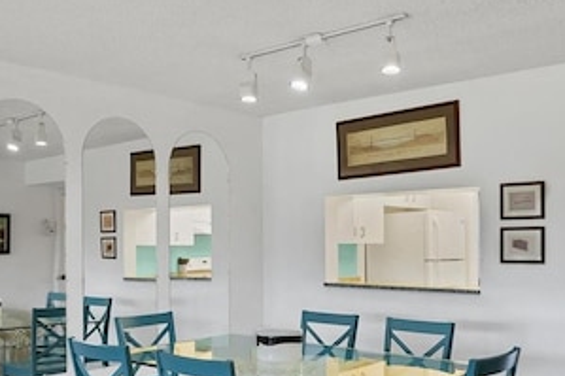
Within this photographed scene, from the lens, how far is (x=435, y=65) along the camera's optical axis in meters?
4.15

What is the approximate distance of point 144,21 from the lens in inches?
133

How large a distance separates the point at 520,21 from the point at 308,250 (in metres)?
2.61

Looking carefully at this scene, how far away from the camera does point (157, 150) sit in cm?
494

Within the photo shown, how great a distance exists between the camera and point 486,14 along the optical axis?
327 centimetres

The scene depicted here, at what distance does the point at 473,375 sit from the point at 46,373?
9.48 feet

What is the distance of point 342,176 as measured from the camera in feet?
17.0

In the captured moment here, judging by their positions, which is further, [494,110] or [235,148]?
[235,148]

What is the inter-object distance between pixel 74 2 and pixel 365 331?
312 cm

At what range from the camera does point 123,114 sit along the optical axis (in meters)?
4.71

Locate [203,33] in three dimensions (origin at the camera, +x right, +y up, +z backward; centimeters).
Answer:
(-42, 80, -353)

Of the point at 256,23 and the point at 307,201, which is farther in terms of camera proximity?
the point at 307,201

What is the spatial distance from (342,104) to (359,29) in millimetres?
1794

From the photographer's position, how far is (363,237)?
508 cm

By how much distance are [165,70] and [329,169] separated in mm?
1632

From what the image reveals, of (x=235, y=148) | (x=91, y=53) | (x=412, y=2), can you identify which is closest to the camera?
(x=412, y=2)

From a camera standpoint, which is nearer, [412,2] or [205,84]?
[412,2]

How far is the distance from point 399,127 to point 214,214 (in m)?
1.64

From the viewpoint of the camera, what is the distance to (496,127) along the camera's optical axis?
440cm

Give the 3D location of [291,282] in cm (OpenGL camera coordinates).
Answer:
(8, -81, -548)

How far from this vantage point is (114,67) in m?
4.20

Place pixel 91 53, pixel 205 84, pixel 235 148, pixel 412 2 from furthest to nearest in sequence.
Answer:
pixel 235 148 > pixel 205 84 > pixel 91 53 > pixel 412 2

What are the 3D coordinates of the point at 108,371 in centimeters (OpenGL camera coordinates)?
(-123, -130, -450)
